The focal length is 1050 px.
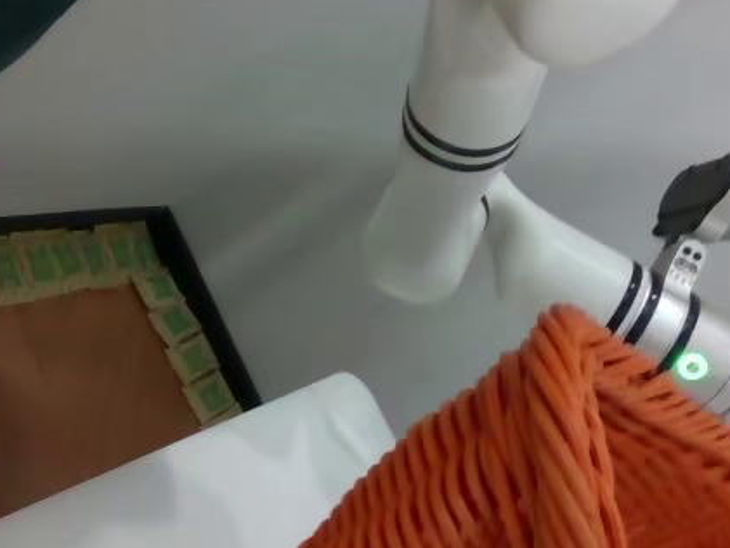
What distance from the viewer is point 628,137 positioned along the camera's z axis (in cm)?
111.3

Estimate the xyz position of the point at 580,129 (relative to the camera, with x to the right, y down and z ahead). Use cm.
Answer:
(22.9, -15.5, 112.9)

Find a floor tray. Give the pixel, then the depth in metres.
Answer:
(2, 349), 1.412 metres

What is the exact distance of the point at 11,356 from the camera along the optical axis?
1.418m

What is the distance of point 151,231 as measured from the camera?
1.749 metres

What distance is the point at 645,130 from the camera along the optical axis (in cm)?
110.3

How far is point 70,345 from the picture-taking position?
1.510 metres

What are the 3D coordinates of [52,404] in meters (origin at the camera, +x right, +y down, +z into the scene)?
(-0.428, 0.180, 1.434)

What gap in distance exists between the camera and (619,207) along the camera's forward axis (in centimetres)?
114.3

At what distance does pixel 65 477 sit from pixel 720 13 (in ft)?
3.211

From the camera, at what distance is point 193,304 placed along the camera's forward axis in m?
1.725

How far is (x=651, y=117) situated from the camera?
1097mm
